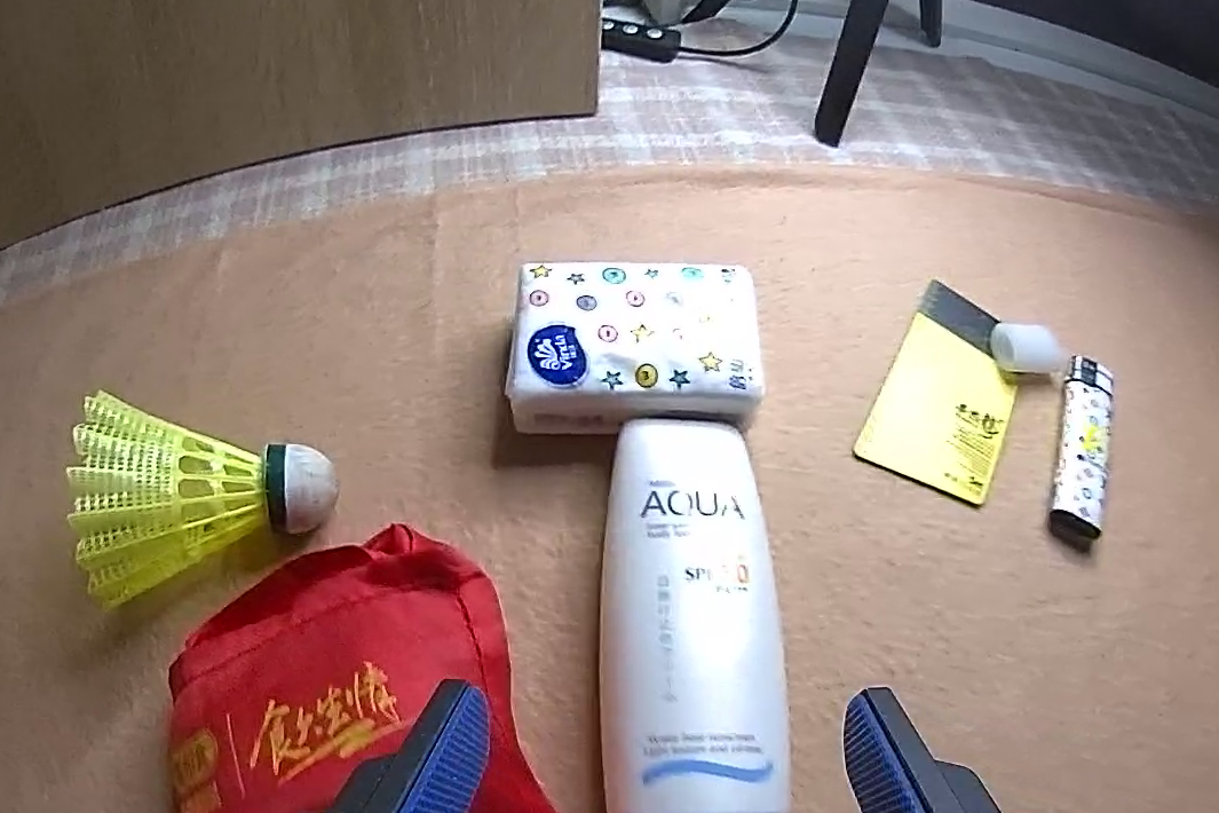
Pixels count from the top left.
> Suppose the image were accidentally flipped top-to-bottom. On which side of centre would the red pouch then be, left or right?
Left
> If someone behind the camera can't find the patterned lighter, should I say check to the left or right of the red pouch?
Right
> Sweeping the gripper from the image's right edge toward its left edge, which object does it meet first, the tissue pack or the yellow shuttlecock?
The tissue pack
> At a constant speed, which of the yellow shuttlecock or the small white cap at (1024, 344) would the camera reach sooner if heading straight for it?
The yellow shuttlecock
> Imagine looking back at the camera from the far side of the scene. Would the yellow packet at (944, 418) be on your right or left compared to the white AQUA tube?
Left
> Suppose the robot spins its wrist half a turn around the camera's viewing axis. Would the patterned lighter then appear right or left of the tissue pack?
Left
